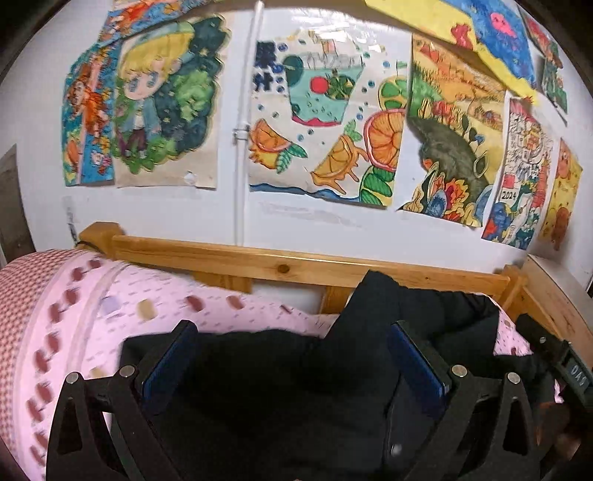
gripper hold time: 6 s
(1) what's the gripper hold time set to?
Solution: The gripper hold time is 6 s.
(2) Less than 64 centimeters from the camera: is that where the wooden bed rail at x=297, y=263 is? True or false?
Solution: True
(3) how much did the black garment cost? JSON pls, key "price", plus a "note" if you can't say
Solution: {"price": null, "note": "can't tell the price from a photo"}
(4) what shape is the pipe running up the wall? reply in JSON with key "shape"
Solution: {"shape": "long, thin and straight"}
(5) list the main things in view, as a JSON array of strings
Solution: ["black garment", "pink patterned bedding", "wooden rail", "colorful pictures", "white pipe", "white wall", "gripper fingers"]
